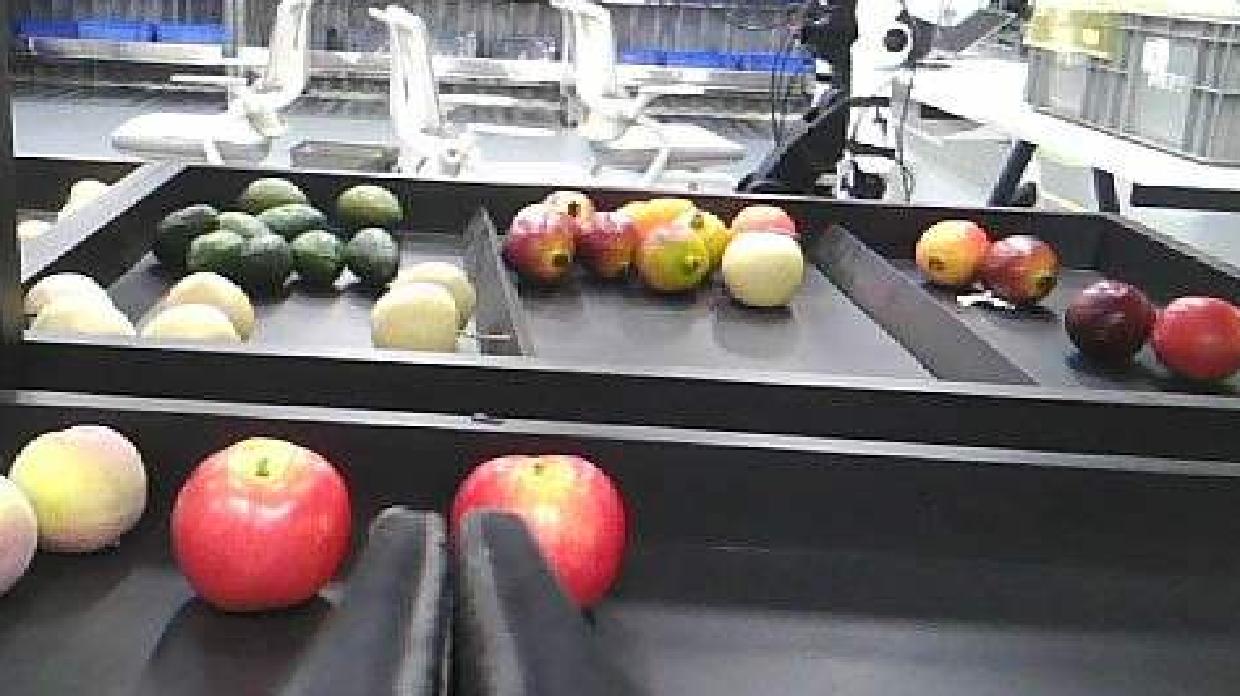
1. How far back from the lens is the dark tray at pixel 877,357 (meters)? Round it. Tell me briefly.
1.2 m or so.
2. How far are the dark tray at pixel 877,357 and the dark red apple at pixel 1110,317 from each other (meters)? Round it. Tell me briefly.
0.2 m or so.
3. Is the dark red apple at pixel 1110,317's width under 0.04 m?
No.
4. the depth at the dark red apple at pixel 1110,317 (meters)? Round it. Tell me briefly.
Looks like 1.2 m.
